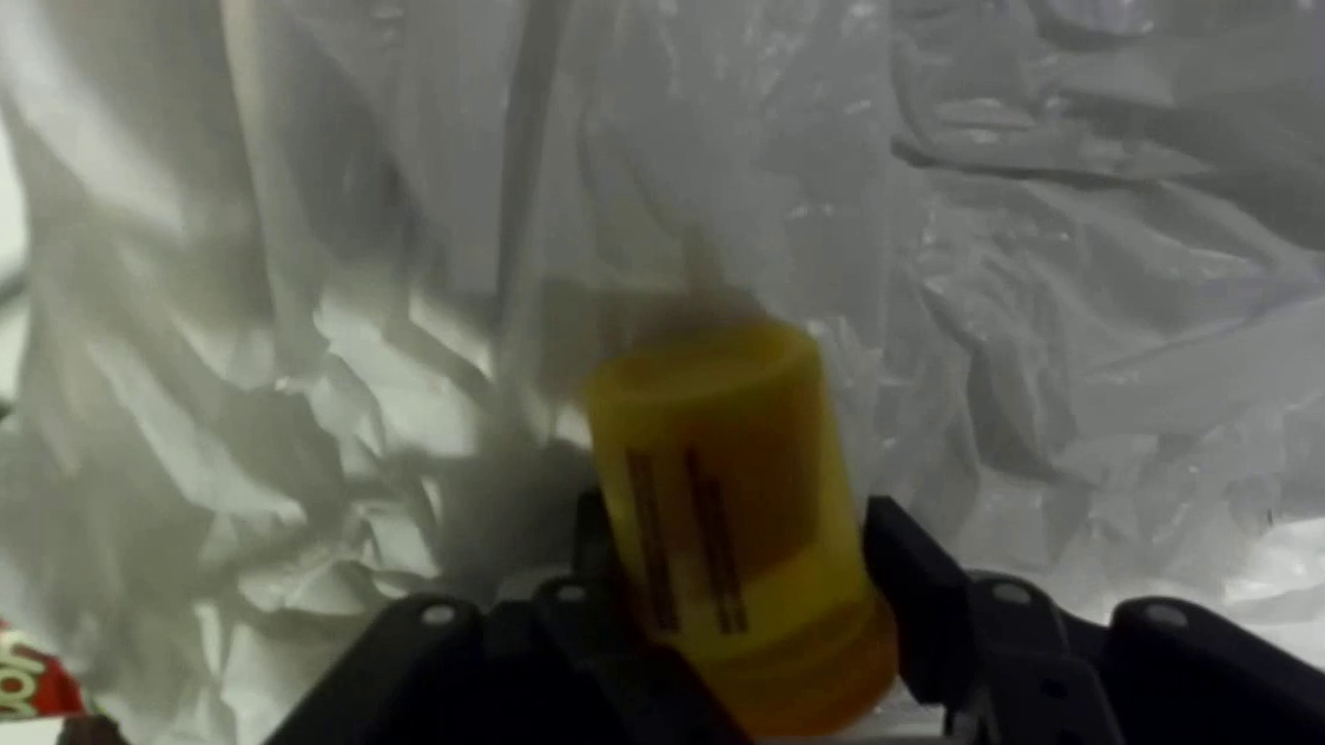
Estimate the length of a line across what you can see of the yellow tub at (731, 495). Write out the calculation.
Actual size: about 3.6 cm
Edges: (622, 566), (852, 504)
Apparent size = sqrt((852 - 622)^2 + (566 - 504)^2) = 238 px
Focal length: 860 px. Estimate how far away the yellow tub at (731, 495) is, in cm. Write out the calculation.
Depth = focal length * actual size / apparent size = 860 * 3.6 / 238 = 13.0 cm
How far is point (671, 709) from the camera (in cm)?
9.2
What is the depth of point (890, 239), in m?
0.149
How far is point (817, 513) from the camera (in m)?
0.127
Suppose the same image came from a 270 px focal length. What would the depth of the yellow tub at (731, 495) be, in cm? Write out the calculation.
Depth = focal length * actual size / apparent size = 270 * 3.6 / 238 = 4.1 cm
